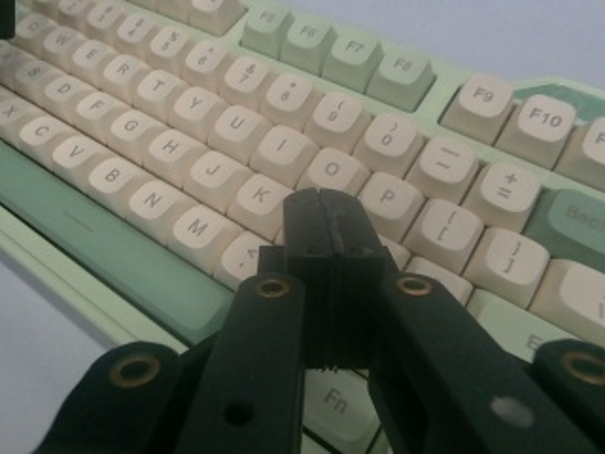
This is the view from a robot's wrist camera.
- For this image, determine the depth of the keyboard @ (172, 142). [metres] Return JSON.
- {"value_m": 0.139}
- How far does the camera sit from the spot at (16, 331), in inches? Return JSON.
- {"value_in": 5.5}
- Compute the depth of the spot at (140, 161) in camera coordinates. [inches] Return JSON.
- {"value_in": 5.6}
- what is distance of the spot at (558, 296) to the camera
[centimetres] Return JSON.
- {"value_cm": 10.6}
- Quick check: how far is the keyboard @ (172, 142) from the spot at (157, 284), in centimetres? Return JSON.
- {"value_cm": 5.0}
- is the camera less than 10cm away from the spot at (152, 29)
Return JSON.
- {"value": false}
